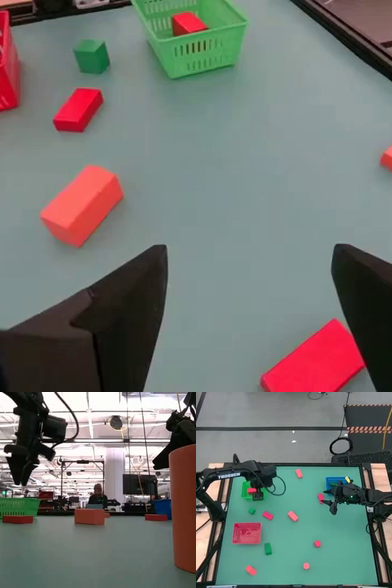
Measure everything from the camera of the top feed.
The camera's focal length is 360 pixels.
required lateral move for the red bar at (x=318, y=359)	Right
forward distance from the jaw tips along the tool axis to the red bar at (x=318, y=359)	6.2 cm
